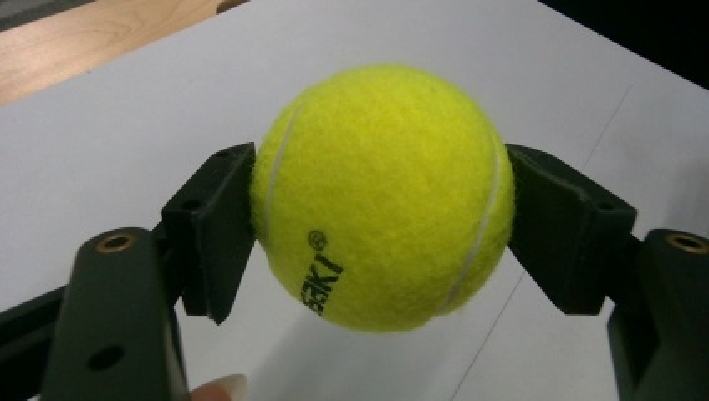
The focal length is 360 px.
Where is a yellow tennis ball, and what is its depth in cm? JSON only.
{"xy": [382, 196], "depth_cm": 6.0}
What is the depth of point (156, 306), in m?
0.057
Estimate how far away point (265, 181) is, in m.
0.073
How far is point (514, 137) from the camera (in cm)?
27.7
